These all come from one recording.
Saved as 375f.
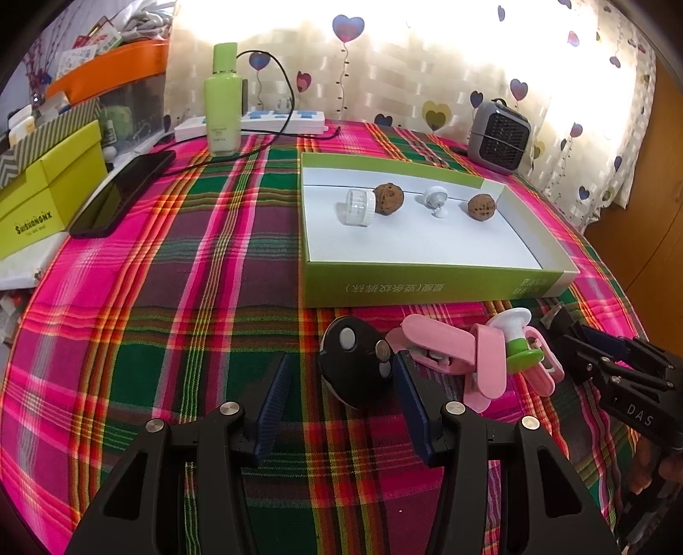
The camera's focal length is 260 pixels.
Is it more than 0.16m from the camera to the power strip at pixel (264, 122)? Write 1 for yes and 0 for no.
1
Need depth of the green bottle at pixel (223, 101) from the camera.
0.23m
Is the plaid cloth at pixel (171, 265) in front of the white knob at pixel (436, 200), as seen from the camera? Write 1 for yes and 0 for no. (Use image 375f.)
1
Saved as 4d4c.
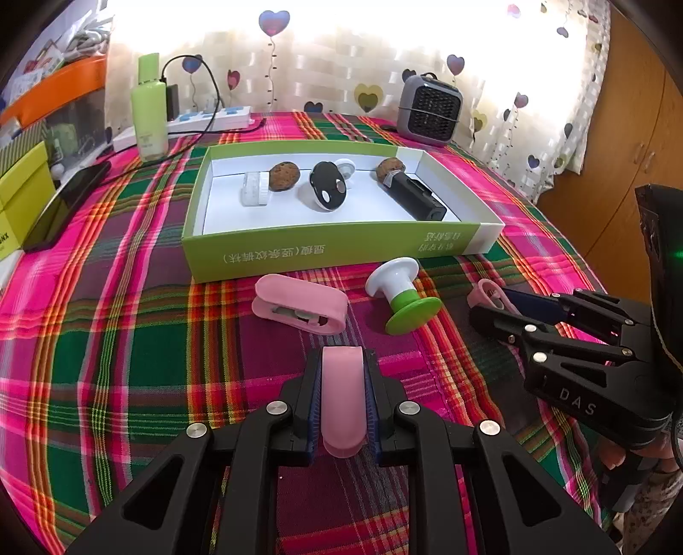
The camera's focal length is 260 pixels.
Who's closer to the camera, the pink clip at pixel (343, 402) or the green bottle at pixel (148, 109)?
The pink clip
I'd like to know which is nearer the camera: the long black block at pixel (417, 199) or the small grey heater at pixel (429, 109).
The long black block
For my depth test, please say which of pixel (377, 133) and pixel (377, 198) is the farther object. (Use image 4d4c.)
Pixel (377, 133)
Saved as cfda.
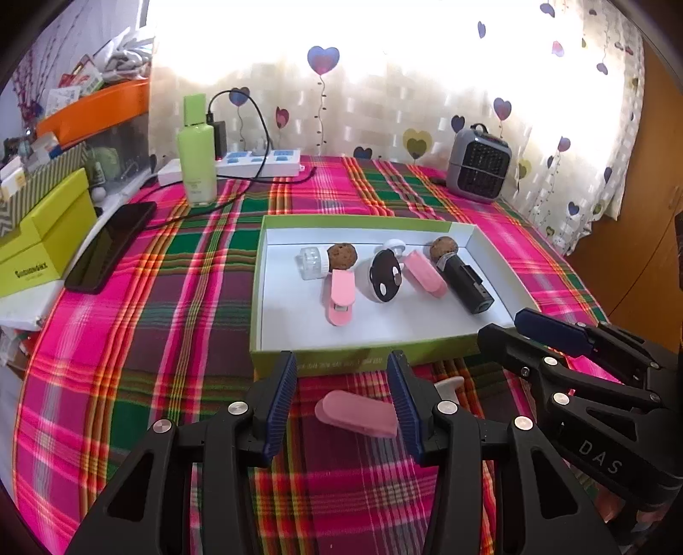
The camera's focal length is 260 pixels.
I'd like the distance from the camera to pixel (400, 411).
0.09m
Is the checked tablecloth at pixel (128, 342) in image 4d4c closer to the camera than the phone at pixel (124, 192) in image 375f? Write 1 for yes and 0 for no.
1
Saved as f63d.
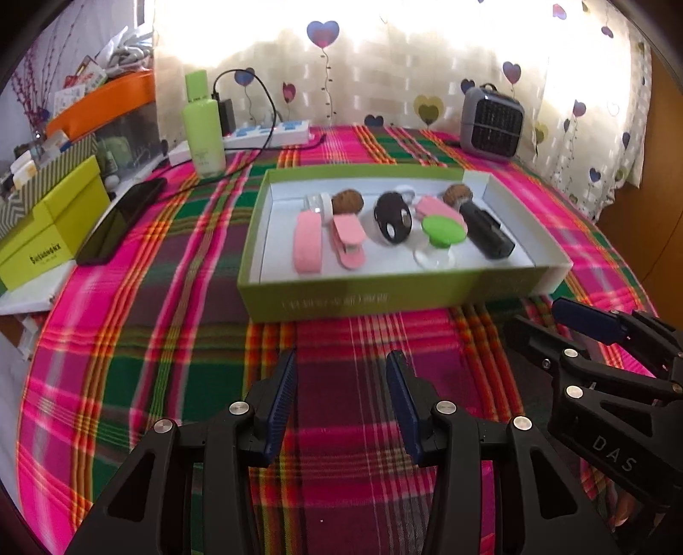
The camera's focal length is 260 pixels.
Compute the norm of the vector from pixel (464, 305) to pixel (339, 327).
0.09m
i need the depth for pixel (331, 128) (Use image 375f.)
0.40m
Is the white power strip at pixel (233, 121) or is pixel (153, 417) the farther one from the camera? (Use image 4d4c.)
The white power strip at pixel (233, 121)
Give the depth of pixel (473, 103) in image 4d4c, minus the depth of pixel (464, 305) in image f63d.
0.31m
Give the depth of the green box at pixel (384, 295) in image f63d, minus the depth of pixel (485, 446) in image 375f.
0.09m
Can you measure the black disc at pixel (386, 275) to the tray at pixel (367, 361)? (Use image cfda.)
0.08m
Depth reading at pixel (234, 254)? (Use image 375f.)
0.17m
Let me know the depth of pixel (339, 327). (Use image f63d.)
0.15m
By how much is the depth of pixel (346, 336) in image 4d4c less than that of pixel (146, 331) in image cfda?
0.03m
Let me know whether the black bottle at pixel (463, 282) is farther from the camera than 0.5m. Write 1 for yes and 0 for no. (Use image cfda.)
0
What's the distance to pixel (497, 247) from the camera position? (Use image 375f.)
0.22m
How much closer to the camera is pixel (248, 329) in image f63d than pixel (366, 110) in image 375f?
0.30m
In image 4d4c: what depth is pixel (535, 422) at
0.12m
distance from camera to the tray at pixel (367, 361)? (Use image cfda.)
0.16m
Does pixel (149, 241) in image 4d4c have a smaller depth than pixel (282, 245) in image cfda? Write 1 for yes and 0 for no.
1
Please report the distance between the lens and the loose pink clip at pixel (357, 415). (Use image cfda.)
0.13m
